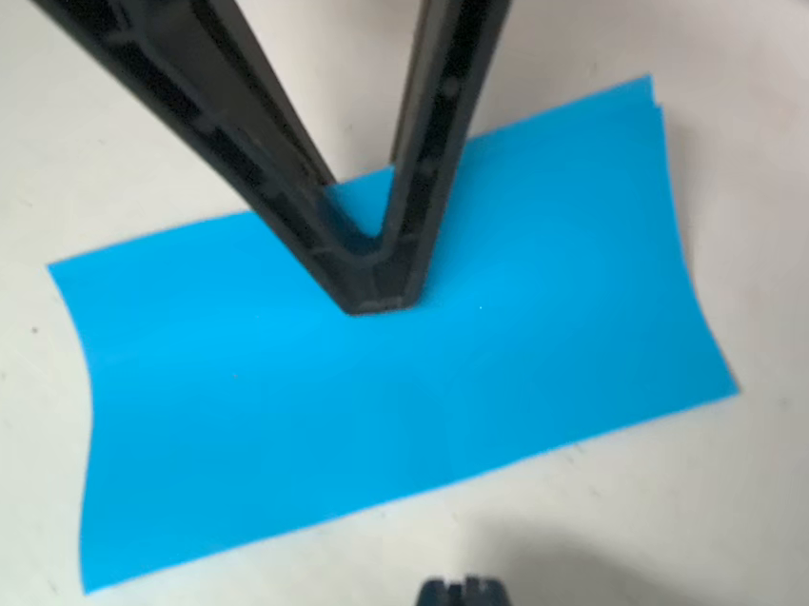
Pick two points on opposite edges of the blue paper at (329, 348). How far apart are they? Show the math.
Actual size ≈ 12.1 cm
Edges: (94, 423), (678, 239)
Apparent size = √((678 - 94)² + (423 - 239)²) = 612 px
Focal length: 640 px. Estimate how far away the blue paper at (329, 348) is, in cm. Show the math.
Distance from the camera = focal length × actual size / apparent size = 640 × 12.1 / 612 = 12.7 cm
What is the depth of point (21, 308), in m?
0.14
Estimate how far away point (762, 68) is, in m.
0.15
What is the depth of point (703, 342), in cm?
12.5
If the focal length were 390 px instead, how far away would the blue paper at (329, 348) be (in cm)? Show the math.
Distance from the camera = focal length × actual size / apparent size = 390 × 12.1 / 612 = 7.7 cm
